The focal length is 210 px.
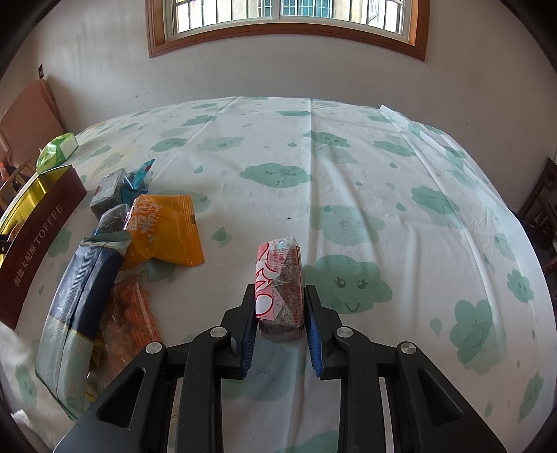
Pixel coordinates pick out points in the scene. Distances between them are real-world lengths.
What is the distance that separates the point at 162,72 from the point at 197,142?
1.212m

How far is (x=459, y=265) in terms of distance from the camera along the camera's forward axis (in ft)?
0.461

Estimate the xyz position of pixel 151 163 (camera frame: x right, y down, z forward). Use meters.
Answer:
(-0.132, -0.075, 0.185)

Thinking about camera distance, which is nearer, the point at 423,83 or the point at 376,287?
the point at 376,287

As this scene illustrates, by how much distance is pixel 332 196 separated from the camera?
19.3cm

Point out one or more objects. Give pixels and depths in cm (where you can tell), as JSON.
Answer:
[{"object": "dark blue bag", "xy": [84, 279]}, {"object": "orange packet", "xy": [164, 230], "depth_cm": 13.5}]

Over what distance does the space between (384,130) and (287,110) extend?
0.184 m

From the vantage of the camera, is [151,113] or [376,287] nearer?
[376,287]

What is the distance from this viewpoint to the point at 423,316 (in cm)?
11.6

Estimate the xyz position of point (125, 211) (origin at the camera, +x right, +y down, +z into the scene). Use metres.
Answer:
(-0.137, -0.022, 0.154)

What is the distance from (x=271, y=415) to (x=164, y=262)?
0.128 m

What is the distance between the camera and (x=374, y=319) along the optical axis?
4.65 inches

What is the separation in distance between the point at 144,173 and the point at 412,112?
1.247 metres

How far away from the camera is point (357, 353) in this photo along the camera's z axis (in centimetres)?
6.4

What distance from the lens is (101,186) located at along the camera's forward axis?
17.1 centimetres

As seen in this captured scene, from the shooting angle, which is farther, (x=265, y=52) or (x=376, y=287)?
(x=265, y=52)

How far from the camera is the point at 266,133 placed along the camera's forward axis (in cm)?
28.3

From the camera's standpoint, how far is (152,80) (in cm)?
91.3
